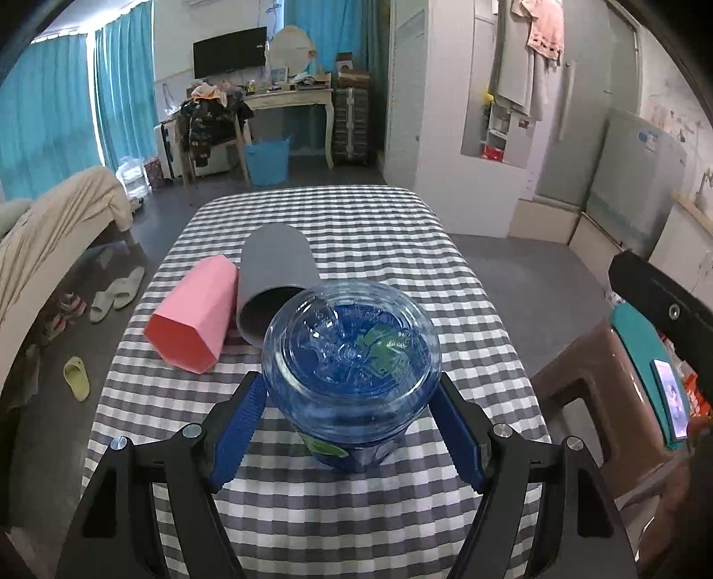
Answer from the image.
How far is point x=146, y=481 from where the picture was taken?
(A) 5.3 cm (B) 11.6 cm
A
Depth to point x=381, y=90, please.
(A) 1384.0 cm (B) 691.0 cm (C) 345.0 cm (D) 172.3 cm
D
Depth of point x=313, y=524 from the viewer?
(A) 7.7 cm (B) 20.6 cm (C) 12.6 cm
C
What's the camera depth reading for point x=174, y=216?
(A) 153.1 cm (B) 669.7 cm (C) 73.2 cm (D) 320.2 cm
A
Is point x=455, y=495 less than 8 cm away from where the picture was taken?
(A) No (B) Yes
A
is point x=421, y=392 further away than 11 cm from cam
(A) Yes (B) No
B
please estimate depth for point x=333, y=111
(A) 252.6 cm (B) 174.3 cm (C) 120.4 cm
B
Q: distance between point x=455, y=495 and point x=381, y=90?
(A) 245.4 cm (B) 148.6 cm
A
